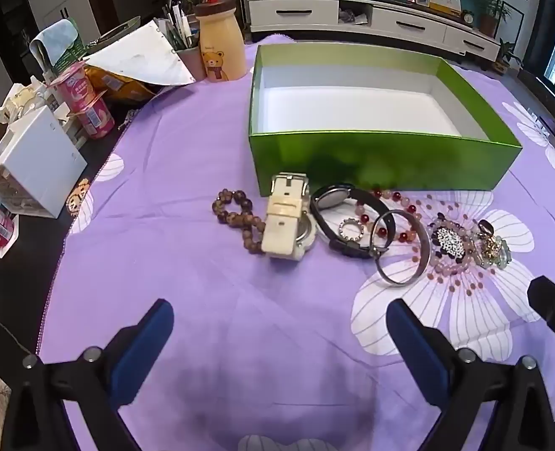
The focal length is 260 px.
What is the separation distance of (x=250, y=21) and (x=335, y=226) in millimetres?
1838

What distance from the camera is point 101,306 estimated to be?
0.189 m

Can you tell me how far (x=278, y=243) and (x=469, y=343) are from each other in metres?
0.181

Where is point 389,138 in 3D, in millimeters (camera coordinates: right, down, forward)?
(85, -66, 176)

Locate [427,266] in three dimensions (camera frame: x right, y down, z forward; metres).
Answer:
(0.128, 0.035, 0.191)

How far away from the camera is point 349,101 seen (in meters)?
0.314

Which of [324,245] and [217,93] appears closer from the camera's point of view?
[324,245]

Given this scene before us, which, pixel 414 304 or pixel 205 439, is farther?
pixel 414 304

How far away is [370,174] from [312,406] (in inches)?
7.54

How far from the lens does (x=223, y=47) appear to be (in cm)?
31.6

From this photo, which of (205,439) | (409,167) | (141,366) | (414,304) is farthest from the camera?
(409,167)

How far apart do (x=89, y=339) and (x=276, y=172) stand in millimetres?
229

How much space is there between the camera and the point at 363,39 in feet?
4.737

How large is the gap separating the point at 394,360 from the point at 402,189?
158 mm

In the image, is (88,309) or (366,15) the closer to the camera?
(88,309)

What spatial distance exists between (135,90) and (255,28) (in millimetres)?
1576

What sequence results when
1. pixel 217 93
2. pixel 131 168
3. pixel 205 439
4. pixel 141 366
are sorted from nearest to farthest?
1. pixel 141 366
2. pixel 205 439
3. pixel 131 168
4. pixel 217 93

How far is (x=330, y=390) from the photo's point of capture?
15.1 centimetres

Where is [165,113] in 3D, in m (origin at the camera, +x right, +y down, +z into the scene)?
(-0.165, -0.165, 0.330)

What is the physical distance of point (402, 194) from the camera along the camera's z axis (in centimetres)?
23.2

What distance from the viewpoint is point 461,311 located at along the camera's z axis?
0.552 ft

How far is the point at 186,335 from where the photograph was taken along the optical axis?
17.7 cm

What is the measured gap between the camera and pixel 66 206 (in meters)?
0.258
